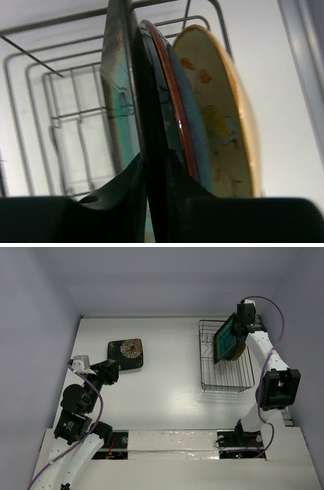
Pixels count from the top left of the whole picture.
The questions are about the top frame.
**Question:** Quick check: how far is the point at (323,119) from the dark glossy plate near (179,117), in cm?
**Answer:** Roughly 30.1 centimetres

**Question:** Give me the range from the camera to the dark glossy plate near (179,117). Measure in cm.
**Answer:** Roughly 12.5 centimetres

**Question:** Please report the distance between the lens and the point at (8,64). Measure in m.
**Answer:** Roughly 0.337 metres

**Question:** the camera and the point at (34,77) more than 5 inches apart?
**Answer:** Yep

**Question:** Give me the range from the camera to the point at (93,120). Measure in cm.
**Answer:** Roughly 33.2 centimetres

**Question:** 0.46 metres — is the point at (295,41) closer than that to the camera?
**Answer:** Yep

